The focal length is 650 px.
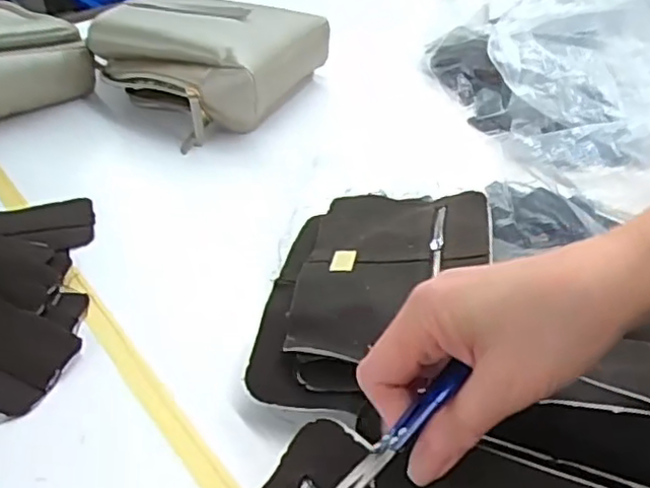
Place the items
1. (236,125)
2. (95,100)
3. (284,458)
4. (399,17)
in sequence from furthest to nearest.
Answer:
1. (399,17)
2. (95,100)
3. (236,125)
4. (284,458)

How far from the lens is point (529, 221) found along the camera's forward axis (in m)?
0.468

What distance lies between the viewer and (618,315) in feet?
0.780

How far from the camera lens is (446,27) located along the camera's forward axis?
1159 mm

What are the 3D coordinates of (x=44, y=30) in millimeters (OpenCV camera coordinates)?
(-297, -226, 700)

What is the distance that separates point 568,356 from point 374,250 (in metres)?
0.250

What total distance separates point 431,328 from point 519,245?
23.1 centimetres

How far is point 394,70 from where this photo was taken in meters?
1.192

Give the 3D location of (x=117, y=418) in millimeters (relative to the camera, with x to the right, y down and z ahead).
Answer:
(-130, 109, 412)

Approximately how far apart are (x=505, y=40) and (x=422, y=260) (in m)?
0.179

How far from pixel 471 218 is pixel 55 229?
341mm

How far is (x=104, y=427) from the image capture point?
0.407m

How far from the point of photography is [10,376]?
0.434 metres

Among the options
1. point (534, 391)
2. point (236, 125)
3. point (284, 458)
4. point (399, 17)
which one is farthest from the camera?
point (399, 17)

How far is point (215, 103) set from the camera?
25.46 inches

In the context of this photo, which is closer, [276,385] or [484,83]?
[276,385]

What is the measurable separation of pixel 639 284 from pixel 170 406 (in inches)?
11.61

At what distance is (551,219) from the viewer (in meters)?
0.459

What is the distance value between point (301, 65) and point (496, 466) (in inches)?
20.26

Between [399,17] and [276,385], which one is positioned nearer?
[276,385]

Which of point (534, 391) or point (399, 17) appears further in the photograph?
point (399, 17)

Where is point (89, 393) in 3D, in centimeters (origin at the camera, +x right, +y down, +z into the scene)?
(-15.1, 9.6, 42.6)

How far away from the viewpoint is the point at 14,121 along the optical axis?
688 millimetres
